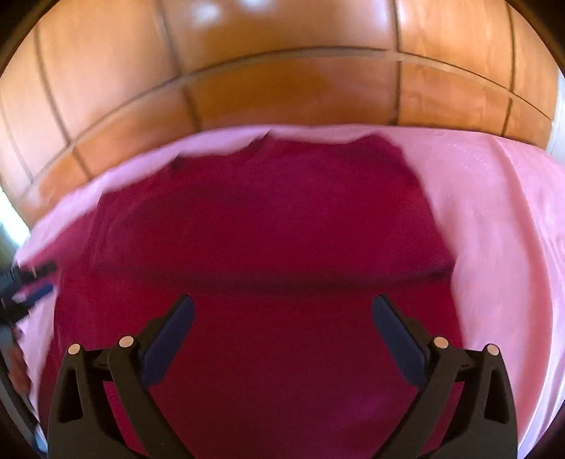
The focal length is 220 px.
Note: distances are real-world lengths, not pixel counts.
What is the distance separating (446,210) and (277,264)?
0.17 m

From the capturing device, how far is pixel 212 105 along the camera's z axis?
0.34 meters

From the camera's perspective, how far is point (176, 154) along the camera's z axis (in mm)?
339

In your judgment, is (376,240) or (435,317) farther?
(376,240)

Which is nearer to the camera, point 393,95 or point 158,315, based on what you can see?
point 158,315

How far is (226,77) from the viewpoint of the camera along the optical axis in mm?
300

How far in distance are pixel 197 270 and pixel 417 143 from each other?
12.92 inches

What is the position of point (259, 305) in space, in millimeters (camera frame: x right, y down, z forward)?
(-15, 46, 137)

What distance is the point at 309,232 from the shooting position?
163 mm

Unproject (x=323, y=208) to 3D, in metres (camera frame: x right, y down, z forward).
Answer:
(0.034, -0.022, 0.172)

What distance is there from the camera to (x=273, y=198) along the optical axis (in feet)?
0.61

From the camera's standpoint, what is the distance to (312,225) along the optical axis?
16.6cm

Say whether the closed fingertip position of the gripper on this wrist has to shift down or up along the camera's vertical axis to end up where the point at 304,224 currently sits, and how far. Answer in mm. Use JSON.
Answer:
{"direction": "up", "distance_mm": 46}

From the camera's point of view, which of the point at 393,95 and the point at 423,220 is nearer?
the point at 423,220

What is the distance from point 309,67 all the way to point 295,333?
38.7 cm

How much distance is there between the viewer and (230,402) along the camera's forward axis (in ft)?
0.32

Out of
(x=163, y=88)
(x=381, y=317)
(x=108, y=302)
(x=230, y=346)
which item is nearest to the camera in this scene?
(x=381, y=317)

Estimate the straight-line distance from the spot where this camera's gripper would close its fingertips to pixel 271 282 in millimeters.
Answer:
18

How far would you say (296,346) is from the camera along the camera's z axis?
0.12 meters

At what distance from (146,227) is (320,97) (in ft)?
1.14

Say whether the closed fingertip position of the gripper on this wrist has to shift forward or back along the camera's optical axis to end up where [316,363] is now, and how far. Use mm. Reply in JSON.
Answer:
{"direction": "back", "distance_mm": 22}

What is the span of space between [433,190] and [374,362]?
0.18 m

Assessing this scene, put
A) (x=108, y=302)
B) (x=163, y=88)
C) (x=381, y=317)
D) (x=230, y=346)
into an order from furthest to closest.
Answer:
1. (x=163, y=88)
2. (x=108, y=302)
3. (x=230, y=346)
4. (x=381, y=317)

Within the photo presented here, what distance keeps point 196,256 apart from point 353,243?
0.12m

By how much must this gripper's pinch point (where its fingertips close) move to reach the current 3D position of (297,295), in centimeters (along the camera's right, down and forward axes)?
(0.9, 0.2, 0.8)

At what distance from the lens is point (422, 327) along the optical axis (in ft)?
0.23

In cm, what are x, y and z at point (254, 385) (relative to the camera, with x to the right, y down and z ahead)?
(-1.6, 8.8, 10.4)
